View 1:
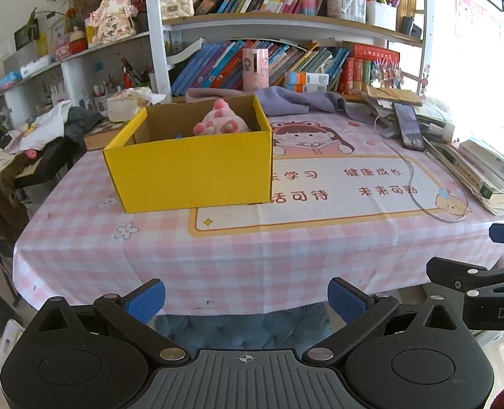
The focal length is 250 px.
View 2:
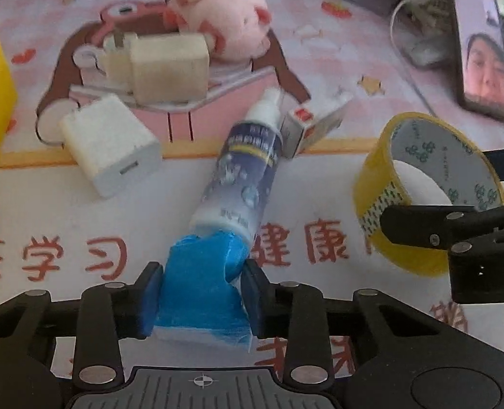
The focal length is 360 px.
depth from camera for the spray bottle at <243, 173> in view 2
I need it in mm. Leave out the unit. 182
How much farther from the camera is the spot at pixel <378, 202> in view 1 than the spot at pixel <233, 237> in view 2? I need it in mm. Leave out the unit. 246
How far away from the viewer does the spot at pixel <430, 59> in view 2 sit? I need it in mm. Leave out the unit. 319
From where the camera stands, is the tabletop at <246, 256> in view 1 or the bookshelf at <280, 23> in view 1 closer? tabletop
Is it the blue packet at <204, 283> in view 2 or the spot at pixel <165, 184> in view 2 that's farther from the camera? spot at pixel <165, 184> in view 2
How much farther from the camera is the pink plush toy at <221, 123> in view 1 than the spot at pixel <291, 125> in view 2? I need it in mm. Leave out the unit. 204
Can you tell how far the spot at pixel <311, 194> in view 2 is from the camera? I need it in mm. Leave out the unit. 219
